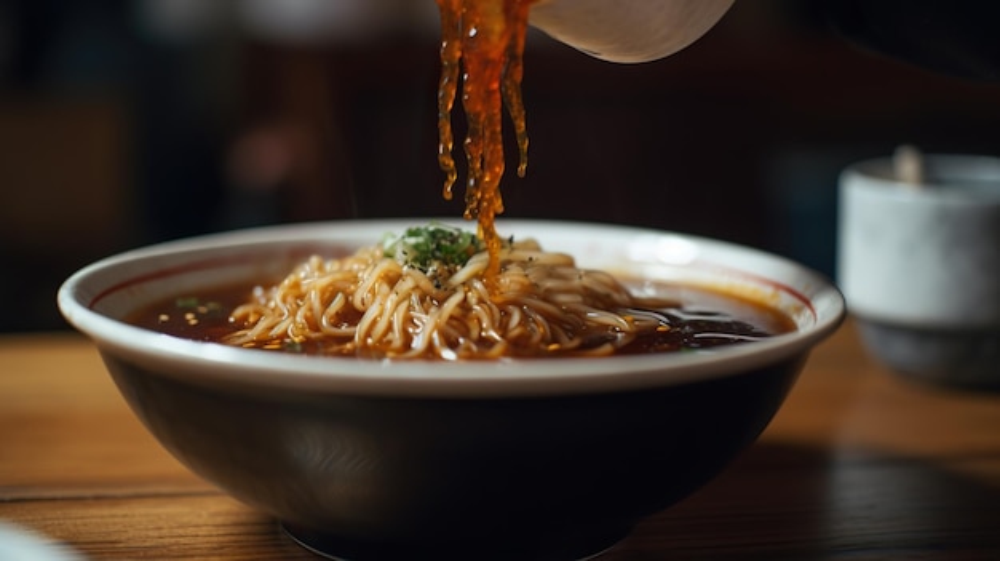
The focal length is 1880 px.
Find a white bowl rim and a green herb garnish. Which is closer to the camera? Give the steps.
White bowl rim: at (435, 371), depth ≈ 41.5 cm
Green herb garnish: at (433, 248), depth ≈ 53.6 cm
Depths: 41.5 < 53.6
Closer: white bowl rim
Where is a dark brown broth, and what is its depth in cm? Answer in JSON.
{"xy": [684, 318], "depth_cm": 53.1}
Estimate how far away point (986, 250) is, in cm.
61.2
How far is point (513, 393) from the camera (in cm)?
41.7
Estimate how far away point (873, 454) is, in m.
0.557
